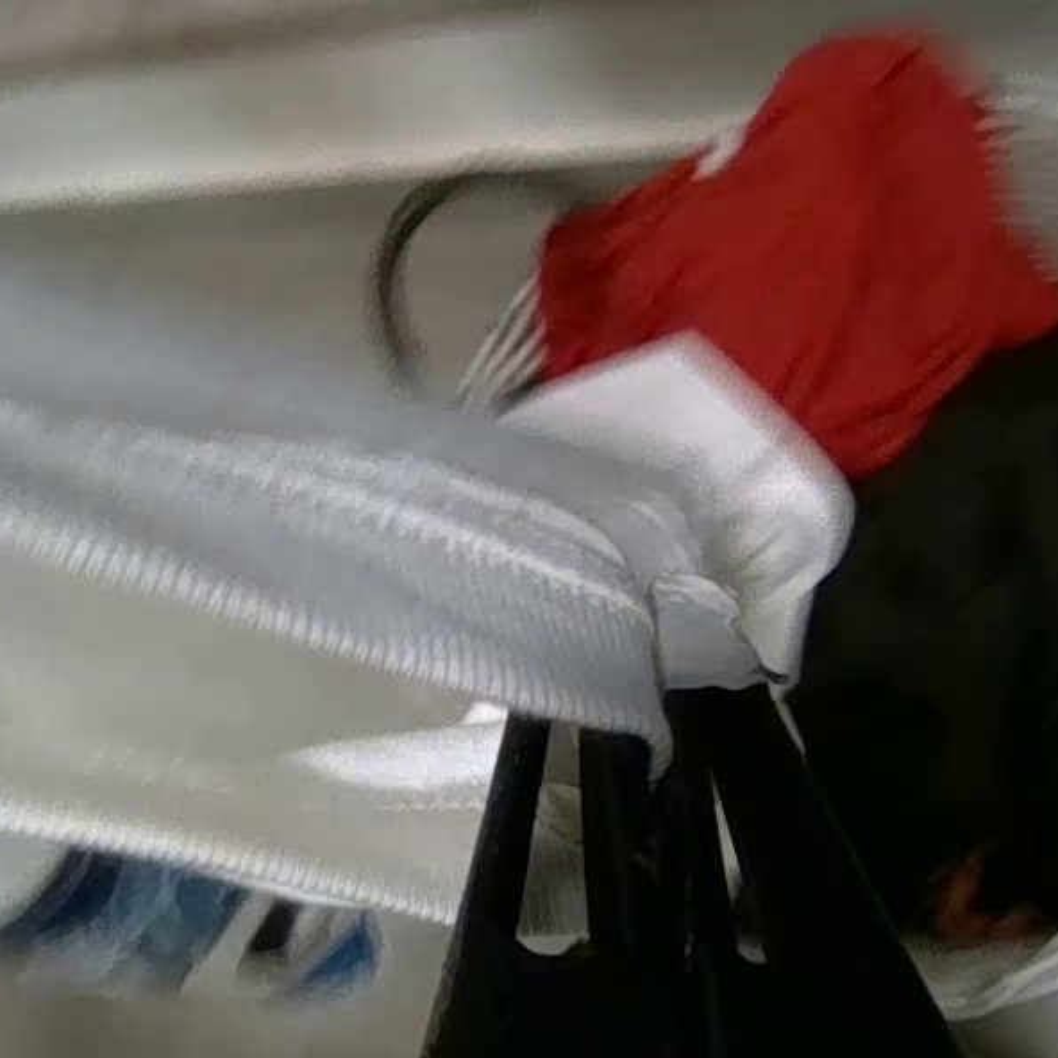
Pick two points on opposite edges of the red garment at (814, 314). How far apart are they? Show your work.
Real span ≈ 13.0 cm
Endpoints: (715, 172), (906, 446)
Span in pixels = sqrt((906 - 715)^2 + (446 - 172)^2) = 334 px
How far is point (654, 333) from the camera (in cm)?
45.2
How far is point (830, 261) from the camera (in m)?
0.41
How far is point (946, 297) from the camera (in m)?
0.41
